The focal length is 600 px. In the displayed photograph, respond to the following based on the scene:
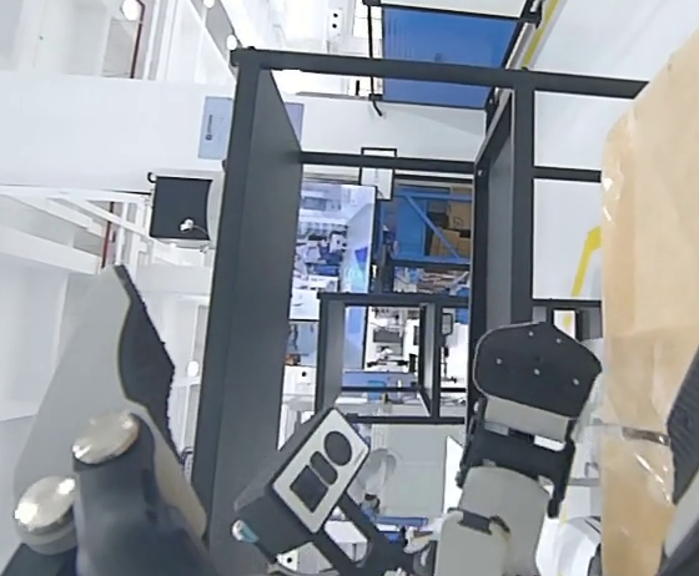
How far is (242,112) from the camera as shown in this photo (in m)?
0.73

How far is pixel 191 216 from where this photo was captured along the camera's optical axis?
12.526 feet

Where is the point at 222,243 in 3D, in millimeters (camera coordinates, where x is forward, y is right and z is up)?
(714, -138, 44)

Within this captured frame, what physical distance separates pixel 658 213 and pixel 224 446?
613 millimetres

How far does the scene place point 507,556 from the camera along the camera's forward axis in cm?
27.0

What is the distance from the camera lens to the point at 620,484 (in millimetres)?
194

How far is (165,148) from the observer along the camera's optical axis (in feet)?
12.45

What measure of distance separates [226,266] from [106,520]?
64.7 cm

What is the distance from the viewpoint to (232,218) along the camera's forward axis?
2.353 ft

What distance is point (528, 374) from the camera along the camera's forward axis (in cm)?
27.5

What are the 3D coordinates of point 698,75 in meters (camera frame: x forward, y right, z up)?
(0.151, 0.098, 0.058)

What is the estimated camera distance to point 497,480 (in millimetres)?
277

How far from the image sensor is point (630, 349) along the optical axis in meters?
0.19

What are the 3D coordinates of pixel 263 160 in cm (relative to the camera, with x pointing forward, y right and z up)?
(78.2, -10.6, 15.3)

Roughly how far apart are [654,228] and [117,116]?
13.203 feet
